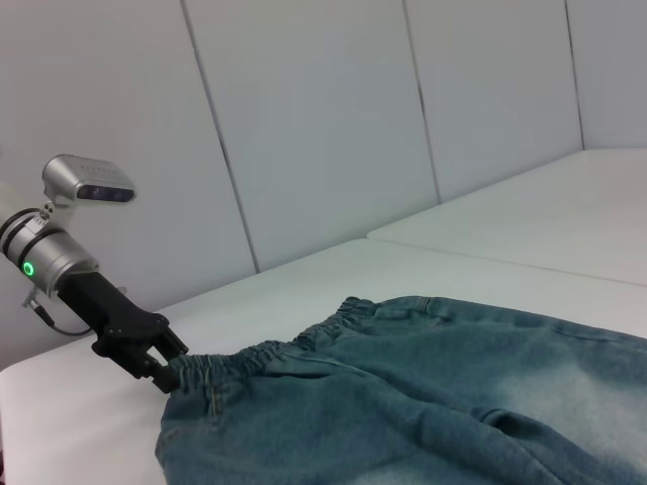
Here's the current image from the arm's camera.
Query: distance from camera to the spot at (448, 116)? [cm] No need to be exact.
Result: The camera is 121 cm from the spot at (448, 116).
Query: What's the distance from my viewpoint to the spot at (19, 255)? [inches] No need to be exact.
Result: About 25 in.
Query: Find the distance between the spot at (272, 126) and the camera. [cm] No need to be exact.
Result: Around 105 cm.
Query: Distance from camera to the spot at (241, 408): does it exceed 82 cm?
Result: no
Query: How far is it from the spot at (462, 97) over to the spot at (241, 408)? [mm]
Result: approx 864 mm
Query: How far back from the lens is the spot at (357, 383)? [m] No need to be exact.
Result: 0.53 m, roughly.
